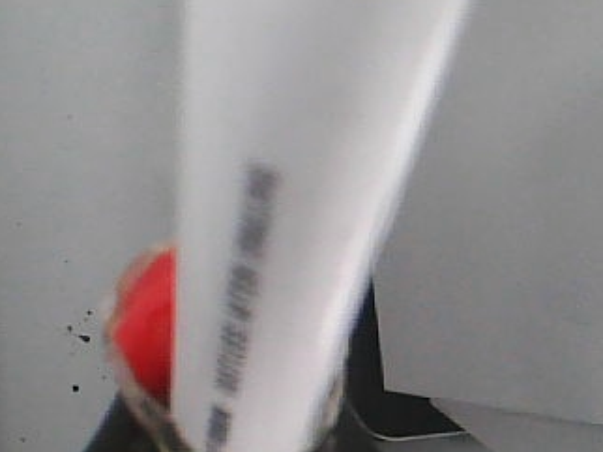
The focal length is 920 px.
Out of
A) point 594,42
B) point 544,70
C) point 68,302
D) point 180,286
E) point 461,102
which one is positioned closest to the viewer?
point 180,286

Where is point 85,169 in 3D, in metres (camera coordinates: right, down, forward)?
(-0.236, -0.061, 0.991)

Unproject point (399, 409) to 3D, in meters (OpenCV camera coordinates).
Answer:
(0.089, 0.168, 0.871)

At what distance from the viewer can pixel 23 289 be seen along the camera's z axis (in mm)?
988

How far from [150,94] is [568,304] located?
0.553 meters

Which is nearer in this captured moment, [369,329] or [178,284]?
[178,284]

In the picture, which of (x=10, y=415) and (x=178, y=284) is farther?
(x=10, y=415)

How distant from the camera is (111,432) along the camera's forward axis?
0.313 ft

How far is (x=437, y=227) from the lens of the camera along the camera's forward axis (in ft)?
2.409

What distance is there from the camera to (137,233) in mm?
1004

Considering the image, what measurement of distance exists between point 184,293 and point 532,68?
56.3 centimetres

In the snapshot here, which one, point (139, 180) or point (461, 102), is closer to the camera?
point (461, 102)

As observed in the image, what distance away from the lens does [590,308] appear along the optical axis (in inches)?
22.95

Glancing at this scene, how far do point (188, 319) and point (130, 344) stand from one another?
2.7 cm

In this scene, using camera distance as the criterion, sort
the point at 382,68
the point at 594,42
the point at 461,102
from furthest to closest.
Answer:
the point at 461,102, the point at 594,42, the point at 382,68

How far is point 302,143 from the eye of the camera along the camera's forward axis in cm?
5.5

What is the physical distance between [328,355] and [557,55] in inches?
21.13

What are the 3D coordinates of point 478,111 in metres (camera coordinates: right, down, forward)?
(0.125, -0.081, 0.664)

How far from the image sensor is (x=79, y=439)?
100.8 centimetres

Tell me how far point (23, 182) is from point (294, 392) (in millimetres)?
953

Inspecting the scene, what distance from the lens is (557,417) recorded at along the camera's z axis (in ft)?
2.111

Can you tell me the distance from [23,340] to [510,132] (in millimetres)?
599

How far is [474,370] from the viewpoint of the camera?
70.8cm
